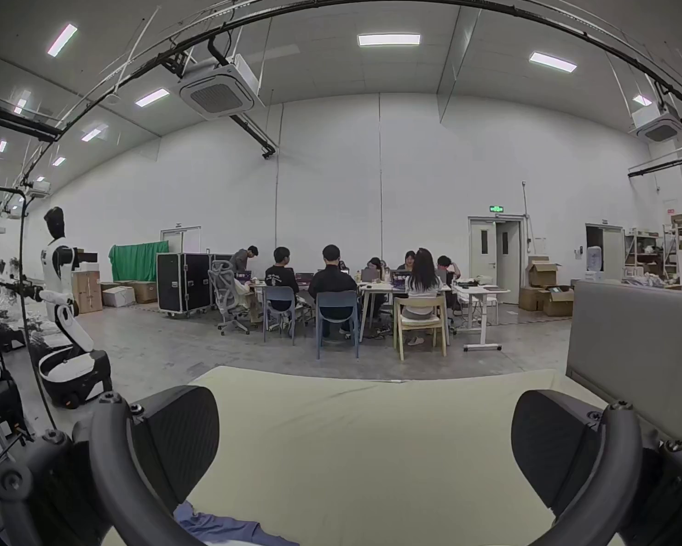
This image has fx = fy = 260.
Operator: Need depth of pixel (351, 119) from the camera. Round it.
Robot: It's about 584 centimetres away.
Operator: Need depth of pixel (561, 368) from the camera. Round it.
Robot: It's about 193 centimetres away.
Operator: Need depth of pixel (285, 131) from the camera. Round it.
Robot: It's about 614 centimetres away.
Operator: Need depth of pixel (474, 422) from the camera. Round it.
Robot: It's about 81 centimetres away.
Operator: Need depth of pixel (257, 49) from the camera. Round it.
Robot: It's about 387 centimetres away.
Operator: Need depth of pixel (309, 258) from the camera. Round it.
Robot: It's about 617 centimetres away.
